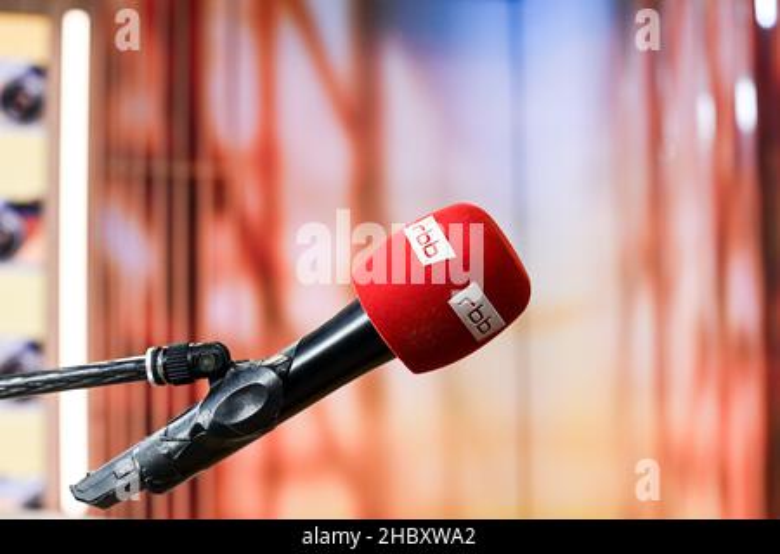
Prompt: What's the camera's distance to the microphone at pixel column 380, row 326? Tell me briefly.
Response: 763 millimetres, roughly.

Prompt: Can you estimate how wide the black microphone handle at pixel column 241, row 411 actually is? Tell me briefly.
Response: roughly 34 millimetres

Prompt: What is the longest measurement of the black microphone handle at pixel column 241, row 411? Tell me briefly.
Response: close to 165 millimetres

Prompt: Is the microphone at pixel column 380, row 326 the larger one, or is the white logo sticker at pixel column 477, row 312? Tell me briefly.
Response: The microphone.

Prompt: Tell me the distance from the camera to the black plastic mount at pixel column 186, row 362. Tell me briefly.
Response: Close to 743 millimetres.

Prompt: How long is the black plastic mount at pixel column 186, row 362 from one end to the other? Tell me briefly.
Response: Probably 40 millimetres.

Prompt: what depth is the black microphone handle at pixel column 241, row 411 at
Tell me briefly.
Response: 737 millimetres.

